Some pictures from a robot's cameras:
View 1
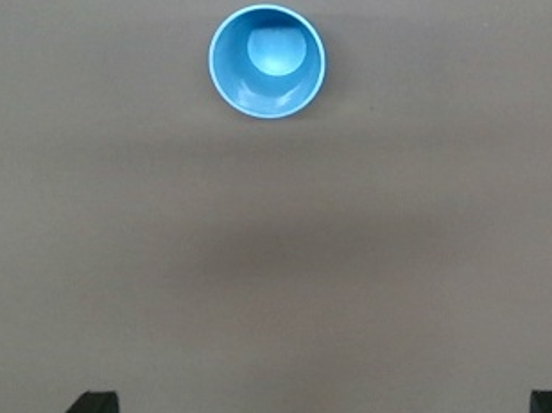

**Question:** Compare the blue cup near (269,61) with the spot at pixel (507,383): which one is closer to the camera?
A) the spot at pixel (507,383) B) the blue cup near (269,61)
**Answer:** B) the blue cup near (269,61)

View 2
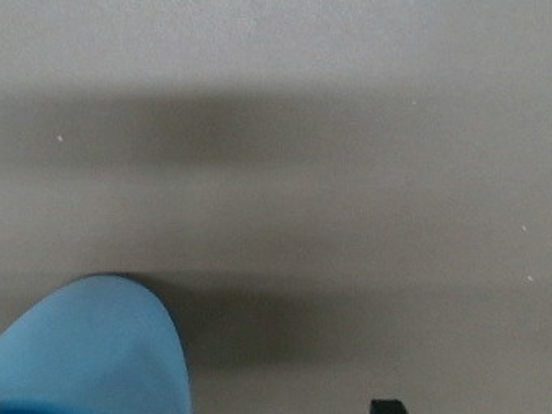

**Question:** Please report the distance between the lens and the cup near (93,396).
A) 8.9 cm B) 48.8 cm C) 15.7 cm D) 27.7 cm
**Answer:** C) 15.7 cm

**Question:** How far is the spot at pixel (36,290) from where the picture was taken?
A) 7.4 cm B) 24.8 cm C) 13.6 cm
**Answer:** B) 24.8 cm

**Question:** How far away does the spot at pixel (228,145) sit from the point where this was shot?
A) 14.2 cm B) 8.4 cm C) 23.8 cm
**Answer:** C) 23.8 cm

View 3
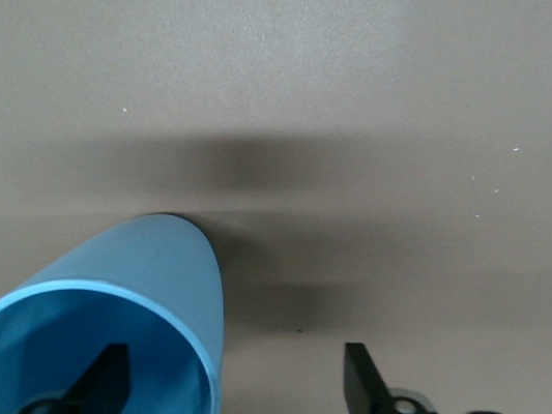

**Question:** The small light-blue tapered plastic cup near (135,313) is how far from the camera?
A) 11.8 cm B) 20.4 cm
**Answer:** B) 20.4 cm

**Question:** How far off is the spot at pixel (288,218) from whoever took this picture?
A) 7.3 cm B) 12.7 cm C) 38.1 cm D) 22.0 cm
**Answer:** D) 22.0 cm

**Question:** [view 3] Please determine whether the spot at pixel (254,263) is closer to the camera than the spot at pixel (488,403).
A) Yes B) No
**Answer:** A) Yes

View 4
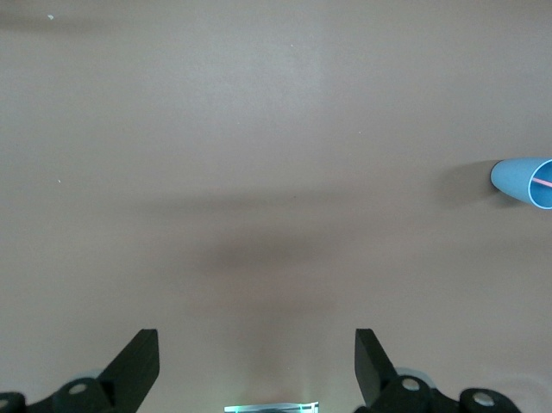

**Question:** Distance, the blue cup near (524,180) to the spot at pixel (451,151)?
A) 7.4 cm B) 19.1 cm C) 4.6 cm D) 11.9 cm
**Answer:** D) 11.9 cm

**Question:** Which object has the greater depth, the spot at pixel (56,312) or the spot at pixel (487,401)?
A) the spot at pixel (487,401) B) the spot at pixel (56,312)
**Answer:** B) the spot at pixel (56,312)

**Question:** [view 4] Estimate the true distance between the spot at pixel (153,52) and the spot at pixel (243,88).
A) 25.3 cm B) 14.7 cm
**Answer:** B) 14.7 cm

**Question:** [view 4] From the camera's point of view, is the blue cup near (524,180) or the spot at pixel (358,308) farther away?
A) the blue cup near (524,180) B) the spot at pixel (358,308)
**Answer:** B) the spot at pixel (358,308)

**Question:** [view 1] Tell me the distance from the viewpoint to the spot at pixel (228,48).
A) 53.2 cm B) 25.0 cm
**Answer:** A) 53.2 cm

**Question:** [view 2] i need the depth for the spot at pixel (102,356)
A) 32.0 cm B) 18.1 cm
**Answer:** B) 18.1 cm

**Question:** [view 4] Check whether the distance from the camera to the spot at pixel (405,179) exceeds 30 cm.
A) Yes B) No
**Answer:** A) Yes

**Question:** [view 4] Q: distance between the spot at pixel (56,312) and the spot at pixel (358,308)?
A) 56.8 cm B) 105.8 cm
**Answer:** A) 56.8 cm

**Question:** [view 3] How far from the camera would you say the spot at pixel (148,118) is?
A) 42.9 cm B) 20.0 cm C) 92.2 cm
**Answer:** B) 20.0 cm

